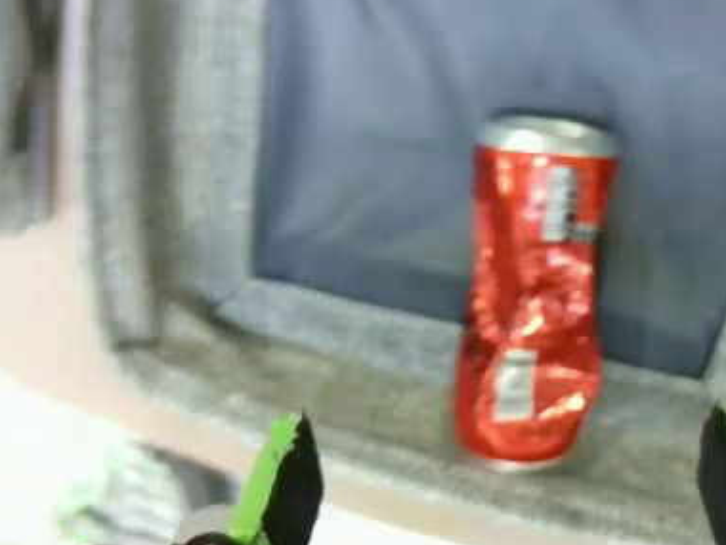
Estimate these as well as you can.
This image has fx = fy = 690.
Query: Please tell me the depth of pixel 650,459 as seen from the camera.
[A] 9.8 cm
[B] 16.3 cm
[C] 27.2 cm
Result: [C] 27.2 cm
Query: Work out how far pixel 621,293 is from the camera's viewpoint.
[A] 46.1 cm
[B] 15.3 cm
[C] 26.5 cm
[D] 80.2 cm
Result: [C] 26.5 cm
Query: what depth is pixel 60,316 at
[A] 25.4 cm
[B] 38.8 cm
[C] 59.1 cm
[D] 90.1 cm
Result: [B] 38.8 cm
